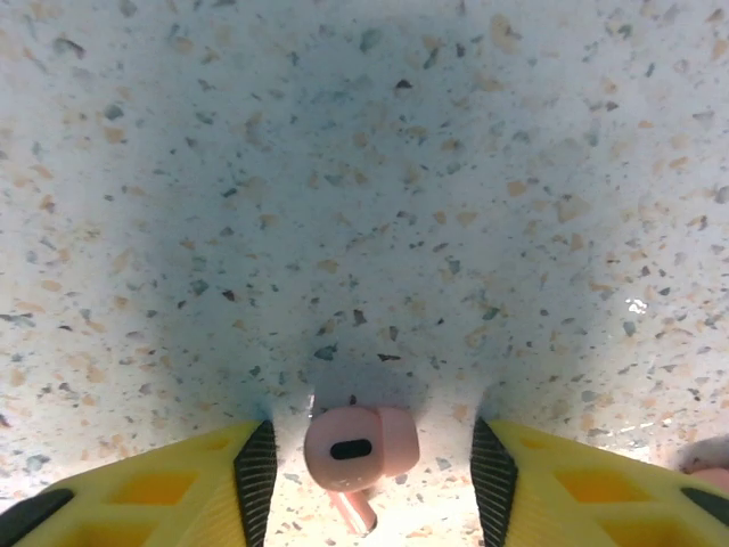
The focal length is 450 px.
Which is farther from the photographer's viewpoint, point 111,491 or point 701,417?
point 701,417

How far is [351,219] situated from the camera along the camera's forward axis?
7.6 cm

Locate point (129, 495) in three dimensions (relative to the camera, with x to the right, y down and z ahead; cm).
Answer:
(-3.6, 3.3, 6.6)

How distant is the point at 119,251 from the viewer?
0.08 metres

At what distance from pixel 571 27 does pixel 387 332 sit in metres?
0.06

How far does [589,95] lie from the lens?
69mm

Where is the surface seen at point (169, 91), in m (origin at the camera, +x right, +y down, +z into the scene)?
(-0.031, -0.029, 0.070)

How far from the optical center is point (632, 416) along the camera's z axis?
0.09 meters

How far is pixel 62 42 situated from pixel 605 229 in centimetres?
9.2

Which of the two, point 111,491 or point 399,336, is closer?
point 111,491

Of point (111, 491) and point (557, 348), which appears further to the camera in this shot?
point (557, 348)

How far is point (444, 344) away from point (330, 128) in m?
0.04

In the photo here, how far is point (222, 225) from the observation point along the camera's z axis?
7.7cm

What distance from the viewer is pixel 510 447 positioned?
0.07 meters

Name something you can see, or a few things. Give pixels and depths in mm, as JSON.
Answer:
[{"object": "speckled table", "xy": [342, 171], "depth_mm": 74}, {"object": "salmon-pink earbud", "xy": [355, 439], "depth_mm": 82}]

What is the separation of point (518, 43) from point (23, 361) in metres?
0.11

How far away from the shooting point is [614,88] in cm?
6.8

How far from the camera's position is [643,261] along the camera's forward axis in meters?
0.08
